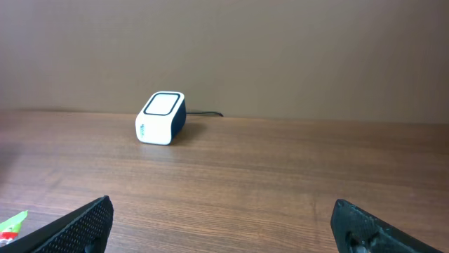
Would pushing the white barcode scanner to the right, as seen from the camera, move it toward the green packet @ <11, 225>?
no
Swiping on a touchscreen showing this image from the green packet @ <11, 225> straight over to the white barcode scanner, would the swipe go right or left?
right
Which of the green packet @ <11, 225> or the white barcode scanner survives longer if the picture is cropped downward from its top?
the green packet
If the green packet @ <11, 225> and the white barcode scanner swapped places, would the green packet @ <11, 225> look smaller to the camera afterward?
yes
